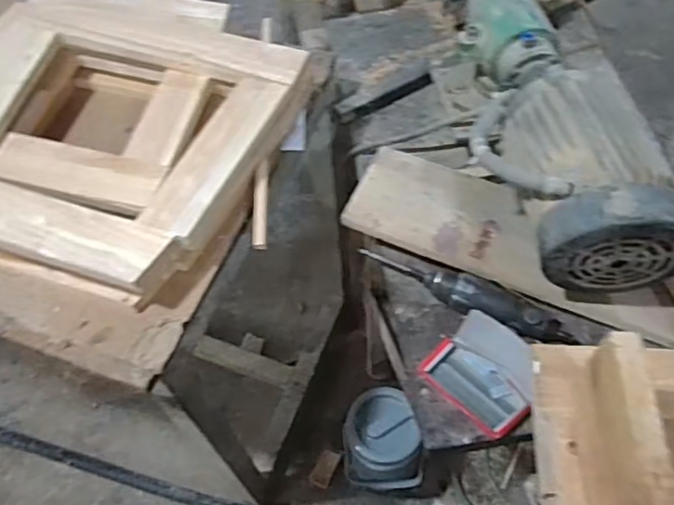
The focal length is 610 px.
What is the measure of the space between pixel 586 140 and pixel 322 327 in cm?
102.9

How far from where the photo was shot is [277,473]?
55.92 inches

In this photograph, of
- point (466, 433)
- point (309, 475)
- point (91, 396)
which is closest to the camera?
point (466, 433)

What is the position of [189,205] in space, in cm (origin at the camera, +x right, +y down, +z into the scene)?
(-18.6, -5.9, 77.2)

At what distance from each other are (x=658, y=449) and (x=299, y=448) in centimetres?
119.3

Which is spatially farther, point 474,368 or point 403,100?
point 403,100

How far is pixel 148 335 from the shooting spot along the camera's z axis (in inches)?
30.21

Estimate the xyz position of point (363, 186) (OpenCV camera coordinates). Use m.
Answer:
(0.039, -0.100, 0.925)

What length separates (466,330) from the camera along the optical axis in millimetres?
819

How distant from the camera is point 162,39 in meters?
0.918

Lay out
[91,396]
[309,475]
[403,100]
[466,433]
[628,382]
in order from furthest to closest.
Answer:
[91,396], [309,475], [403,100], [466,433], [628,382]

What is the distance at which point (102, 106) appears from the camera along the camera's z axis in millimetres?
1021

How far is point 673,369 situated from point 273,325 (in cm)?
126.5

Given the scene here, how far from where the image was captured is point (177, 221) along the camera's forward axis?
2.500 ft

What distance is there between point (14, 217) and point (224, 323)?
0.923m

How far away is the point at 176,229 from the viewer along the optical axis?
2.491 ft

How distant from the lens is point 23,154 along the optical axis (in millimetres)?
843

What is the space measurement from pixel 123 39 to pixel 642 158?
29.04 inches

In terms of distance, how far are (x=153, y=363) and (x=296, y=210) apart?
3.866ft

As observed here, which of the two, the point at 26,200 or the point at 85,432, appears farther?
the point at 85,432

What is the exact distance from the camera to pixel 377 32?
121.4cm

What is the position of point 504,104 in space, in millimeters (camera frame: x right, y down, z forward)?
(229, -203, 838)

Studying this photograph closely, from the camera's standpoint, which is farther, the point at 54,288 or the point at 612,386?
the point at 54,288
